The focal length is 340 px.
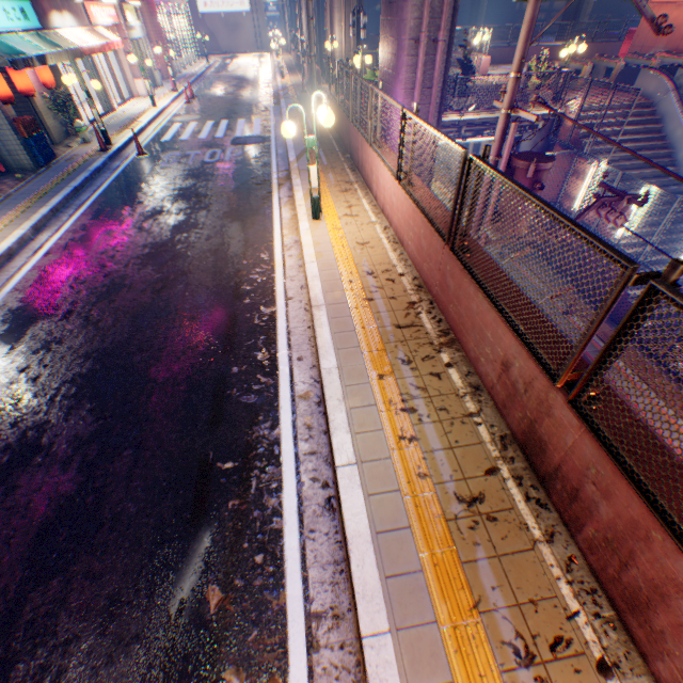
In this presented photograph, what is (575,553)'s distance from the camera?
294 cm

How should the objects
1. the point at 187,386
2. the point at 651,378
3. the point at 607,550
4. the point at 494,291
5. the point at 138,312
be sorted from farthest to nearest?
the point at 651,378
the point at 138,312
the point at 187,386
the point at 494,291
the point at 607,550

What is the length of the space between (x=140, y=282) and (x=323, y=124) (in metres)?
4.58

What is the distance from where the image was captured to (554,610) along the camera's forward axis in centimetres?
269

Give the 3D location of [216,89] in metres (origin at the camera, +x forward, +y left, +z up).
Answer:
(23.94, 8.79, 17.69)

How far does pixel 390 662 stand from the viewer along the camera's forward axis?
98.6 inches

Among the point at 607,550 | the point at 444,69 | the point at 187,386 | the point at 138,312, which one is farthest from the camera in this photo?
the point at 444,69

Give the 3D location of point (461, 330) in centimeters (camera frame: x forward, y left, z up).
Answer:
(465, -164, 15)

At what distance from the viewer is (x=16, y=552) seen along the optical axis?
3.28 m

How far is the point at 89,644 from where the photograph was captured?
278 cm

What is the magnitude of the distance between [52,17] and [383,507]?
20250 millimetres

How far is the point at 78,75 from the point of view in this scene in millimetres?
15133

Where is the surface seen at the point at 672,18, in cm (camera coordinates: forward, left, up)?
(1789, -1736, 1691)

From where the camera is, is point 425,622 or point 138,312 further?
point 138,312

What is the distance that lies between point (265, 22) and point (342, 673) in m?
60.3

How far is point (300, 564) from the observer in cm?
315

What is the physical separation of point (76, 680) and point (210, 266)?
6015 mm

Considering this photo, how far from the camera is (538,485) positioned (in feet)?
11.0

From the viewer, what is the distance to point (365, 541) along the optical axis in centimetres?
308

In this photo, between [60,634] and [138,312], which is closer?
[60,634]

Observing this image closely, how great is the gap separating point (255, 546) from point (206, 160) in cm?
1278

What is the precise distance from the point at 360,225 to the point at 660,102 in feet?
57.0

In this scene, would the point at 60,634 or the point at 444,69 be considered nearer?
the point at 60,634
